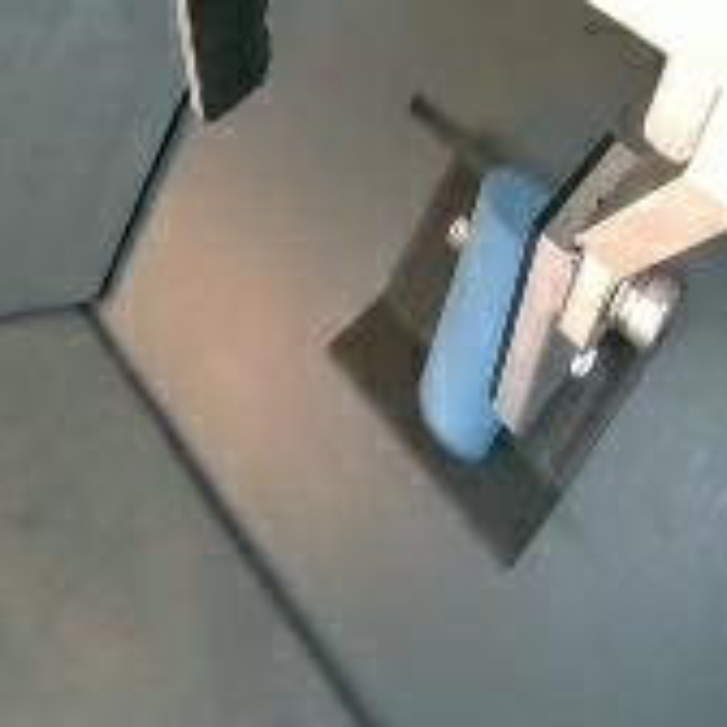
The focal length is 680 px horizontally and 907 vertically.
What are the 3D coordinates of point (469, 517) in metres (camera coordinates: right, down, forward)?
(0.049, 0.053, 0.316)

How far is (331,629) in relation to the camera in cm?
39.2

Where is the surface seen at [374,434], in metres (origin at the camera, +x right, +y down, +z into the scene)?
(0.006, 0.030, 0.376)

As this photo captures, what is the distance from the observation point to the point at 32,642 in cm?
37.6

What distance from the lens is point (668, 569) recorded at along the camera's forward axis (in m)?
0.313

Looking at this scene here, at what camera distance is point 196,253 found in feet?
1.401

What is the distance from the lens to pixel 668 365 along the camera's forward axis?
311mm

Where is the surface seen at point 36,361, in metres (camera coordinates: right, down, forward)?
(-0.223, -0.001, 0.449)

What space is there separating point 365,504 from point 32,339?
0.253 m

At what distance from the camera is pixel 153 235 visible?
44.3 cm

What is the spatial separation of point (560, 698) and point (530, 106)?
21.9 cm

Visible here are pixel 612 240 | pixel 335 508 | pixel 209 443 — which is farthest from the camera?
pixel 209 443

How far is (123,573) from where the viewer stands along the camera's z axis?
396 mm

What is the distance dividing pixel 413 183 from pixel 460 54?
0.180 feet

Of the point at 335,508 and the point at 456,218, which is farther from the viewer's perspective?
the point at 335,508

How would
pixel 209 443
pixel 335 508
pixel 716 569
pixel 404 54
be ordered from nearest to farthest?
pixel 716 569 < pixel 404 54 < pixel 335 508 < pixel 209 443

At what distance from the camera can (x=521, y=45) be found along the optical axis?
1.098 ft

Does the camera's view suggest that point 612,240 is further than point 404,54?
No

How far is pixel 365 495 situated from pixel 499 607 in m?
0.084

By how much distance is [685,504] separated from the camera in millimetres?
309

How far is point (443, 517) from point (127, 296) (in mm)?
244

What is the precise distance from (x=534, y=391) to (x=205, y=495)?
1.069 ft

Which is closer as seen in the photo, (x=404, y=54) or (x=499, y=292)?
(x=499, y=292)
